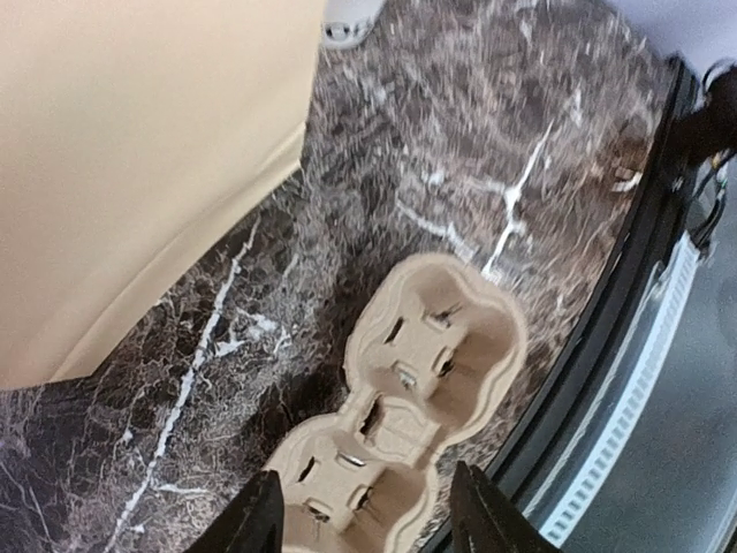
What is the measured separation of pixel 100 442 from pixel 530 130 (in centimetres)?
42.3

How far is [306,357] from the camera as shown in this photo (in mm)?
252

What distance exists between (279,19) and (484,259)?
0.226m

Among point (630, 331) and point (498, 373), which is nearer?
point (498, 373)

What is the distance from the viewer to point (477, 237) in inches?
11.34

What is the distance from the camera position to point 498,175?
0.985ft

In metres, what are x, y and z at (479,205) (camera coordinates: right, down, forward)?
(0.093, -0.056, 0.292)

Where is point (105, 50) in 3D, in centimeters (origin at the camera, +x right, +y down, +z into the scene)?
(-5.7, -5.1, 6.5)

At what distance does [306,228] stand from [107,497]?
0.789 feet

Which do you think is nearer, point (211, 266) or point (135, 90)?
point (135, 90)

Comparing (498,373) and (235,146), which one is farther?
(498,373)

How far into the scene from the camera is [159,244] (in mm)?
179

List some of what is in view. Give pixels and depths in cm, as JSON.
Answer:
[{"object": "black rail", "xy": [610, 302], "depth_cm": 30.9}, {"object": "cardboard cup carrier", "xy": [405, 409], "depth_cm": 21.8}]

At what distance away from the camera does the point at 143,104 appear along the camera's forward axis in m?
0.092

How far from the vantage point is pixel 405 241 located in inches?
10.88

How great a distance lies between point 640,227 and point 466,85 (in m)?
0.226

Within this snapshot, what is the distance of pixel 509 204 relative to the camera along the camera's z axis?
298 millimetres

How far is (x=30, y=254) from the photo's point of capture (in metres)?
0.092
